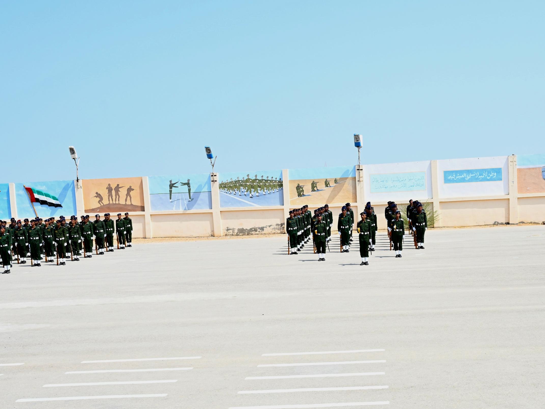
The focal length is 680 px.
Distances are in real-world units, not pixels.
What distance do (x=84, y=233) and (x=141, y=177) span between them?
13201 millimetres

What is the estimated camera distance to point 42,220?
34.1 m

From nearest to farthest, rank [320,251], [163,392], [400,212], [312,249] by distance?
[163,392], [320,251], [312,249], [400,212]

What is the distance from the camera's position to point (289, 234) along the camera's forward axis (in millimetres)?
26431

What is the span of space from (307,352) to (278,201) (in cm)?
3370

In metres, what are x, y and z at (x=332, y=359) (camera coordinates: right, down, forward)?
(0.79, 2.05, 8.80)

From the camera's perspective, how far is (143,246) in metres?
38.7

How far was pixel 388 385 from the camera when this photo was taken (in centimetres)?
749

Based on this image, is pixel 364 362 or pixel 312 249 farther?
pixel 312 249

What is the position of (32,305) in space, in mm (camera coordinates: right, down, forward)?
(-5461, 2339, 15896)

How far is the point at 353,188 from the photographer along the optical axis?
42193 millimetres

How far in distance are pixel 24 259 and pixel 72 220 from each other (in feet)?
10.5

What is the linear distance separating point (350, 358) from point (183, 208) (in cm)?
3588

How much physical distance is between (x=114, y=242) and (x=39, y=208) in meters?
7.52

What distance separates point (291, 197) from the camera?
140 ft

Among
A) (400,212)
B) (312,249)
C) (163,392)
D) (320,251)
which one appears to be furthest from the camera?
(400,212)

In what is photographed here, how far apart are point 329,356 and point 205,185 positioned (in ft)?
117

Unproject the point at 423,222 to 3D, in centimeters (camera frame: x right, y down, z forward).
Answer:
(612, 73, 2700)

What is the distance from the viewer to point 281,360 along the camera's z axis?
893cm

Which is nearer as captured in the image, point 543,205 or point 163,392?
point 163,392

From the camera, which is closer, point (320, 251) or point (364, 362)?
point (364, 362)

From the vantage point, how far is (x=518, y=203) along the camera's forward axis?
4103cm

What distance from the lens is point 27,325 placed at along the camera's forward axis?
13.1 meters
